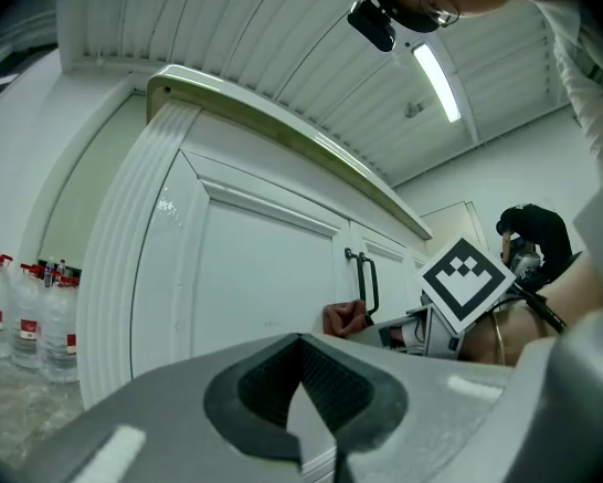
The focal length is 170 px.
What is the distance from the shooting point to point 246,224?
18.6 centimetres

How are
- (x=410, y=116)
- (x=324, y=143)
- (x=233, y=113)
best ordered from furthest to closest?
(x=410, y=116)
(x=324, y=143)
(x=233, y=113)

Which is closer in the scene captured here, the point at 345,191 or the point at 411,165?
the point at 345,191

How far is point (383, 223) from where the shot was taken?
41.6 cm

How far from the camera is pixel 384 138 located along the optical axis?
2.335 m

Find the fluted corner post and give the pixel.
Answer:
(110, 285)

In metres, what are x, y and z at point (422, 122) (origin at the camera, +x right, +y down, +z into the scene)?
(1.830, -1.826, 1.927)

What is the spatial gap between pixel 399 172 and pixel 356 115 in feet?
5.244

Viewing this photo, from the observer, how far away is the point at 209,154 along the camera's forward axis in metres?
0.174

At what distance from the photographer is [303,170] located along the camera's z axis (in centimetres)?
27.3

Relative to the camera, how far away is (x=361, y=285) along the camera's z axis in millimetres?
245

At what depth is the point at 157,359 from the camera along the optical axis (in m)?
0.089

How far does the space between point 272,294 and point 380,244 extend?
293mm

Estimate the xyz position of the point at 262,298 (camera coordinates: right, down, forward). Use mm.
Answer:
(-42, 62, 171)

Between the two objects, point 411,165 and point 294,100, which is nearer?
point 294,100

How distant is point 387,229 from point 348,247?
0.202m

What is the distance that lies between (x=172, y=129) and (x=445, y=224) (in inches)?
120.45

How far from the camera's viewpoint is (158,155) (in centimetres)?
13.4
